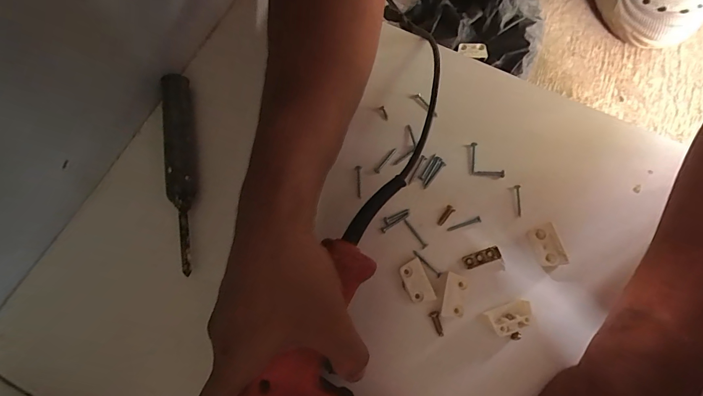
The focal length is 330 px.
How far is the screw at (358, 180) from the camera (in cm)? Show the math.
Edges: (358, 165), (357, 198)
Real size ≈ 3.1 cm
Size in the image = √((358 - 357)² + (198 - 165)²) = 33 px
Distance = focal length × real size / size in the image = 330 × 3.1 / 33 = 31.0 cm
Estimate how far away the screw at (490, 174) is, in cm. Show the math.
Edges: (472, 174), (505, 173)
Real size ≈ 3.1 cm
Size in the image = √((505 - 472)² + (174 - 173)²) = 33 px
Distance = focal length × real size / size in the image = 330 × 3.1 / 33 = 31.0 cm
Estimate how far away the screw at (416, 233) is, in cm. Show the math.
Edges: (403, 221), (426, 247)
Real size ≈ 3.2 cm
Size in the image = √((426 - 403)² + (247 - 221)²) = 35 px
Distance = focal length × real size / size in the image = 330 × 3.2 / 35 = 30.2 cm
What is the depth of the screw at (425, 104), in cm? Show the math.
Edges: (411, 95), (437, 116)
Real size ≈ 3.5 cm
Size in the image = √((437 - 411)² + (116 - 95)²) = 33 px
Distance = focal length × real size / size in the image = 330 × 3.5 / 33 = 35.0 cm
